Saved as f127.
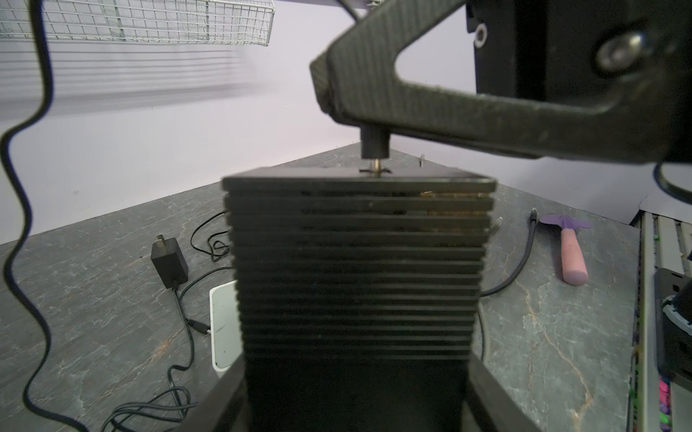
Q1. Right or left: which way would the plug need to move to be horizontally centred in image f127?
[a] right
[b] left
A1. [a]

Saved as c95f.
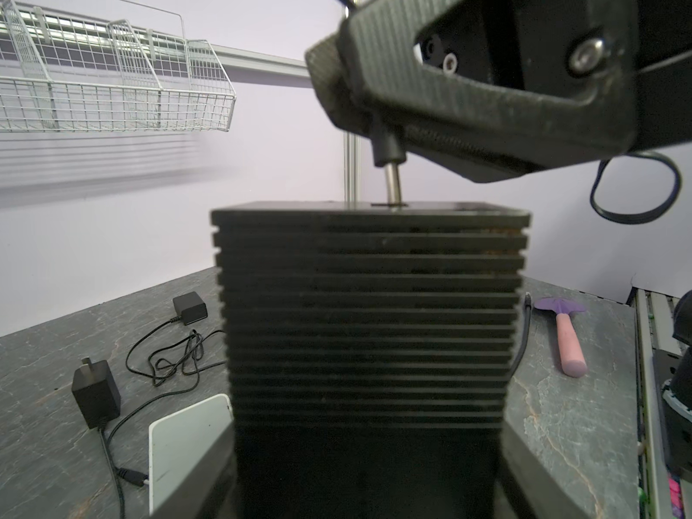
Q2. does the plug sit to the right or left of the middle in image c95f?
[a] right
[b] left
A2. [b]

